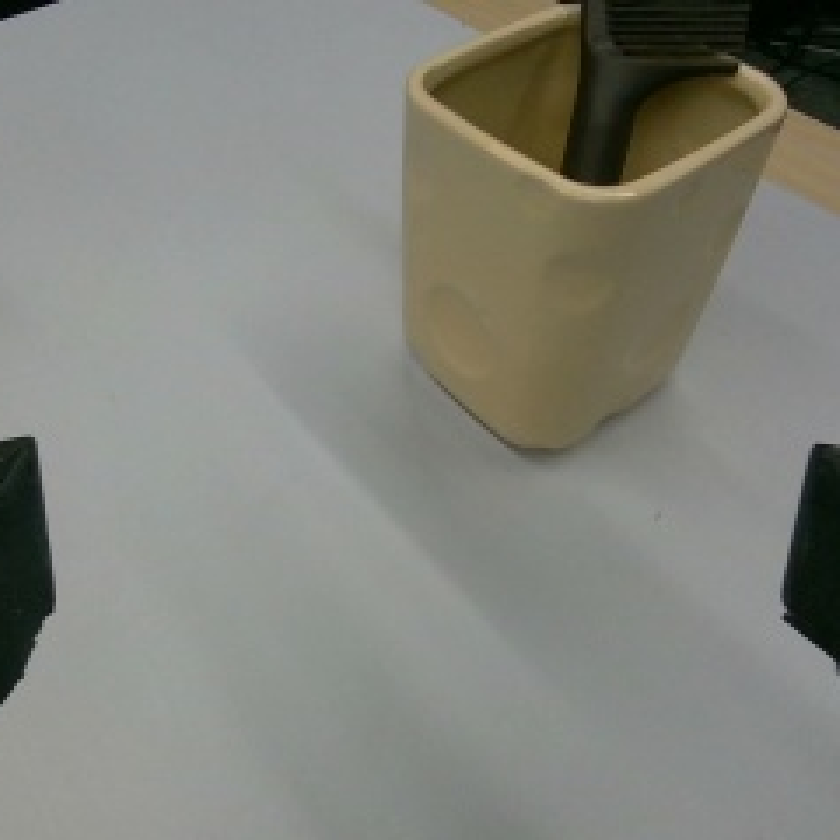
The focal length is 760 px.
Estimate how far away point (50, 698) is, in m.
0.22
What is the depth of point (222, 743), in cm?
21.0
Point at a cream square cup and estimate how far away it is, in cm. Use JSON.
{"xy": [561, 271], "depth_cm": 19.4}
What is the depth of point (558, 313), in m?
0.20
